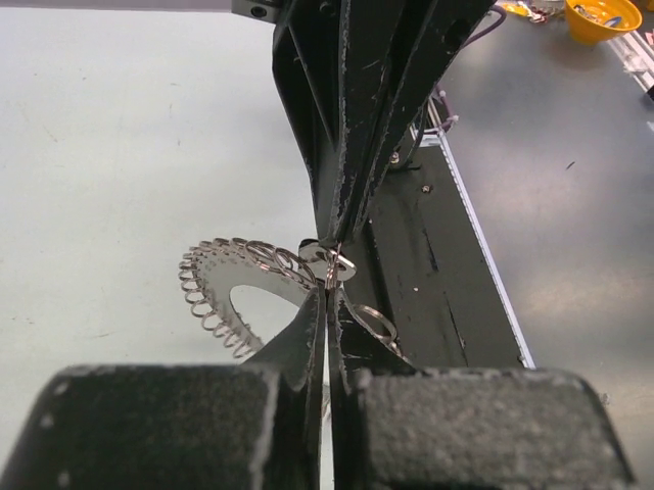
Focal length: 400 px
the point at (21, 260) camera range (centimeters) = 37.5
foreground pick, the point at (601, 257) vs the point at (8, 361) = point at (8, 361)
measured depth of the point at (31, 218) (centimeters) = 39.8
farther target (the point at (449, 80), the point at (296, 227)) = point at (449, 80)
